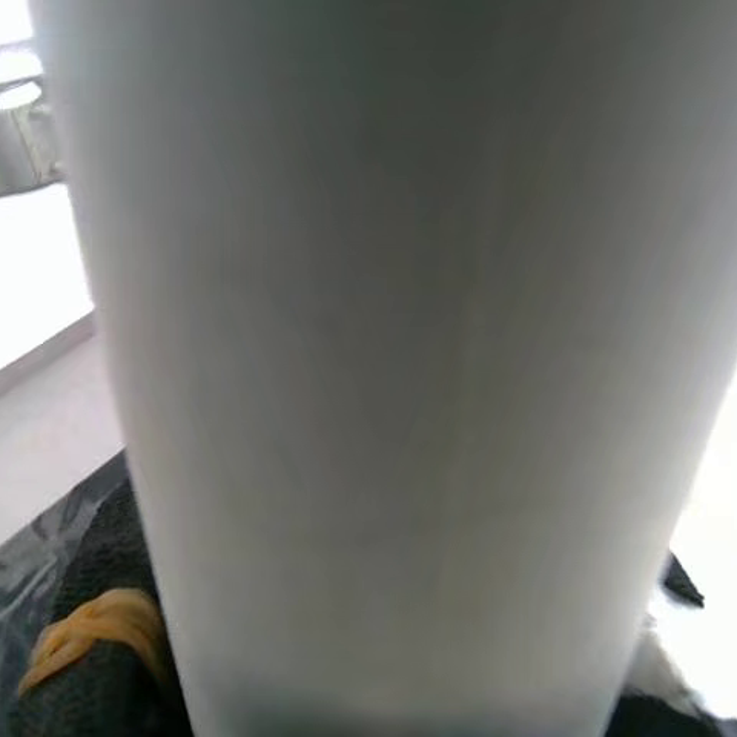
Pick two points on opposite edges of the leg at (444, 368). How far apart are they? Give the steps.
Real size ≈ 5.8 cm
Opposite edges: (109, 368), (734, 368)
Size in the image = 734 - 109 = 625 px
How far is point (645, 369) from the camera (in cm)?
5.1
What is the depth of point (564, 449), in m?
0.053
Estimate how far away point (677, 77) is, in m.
0.045
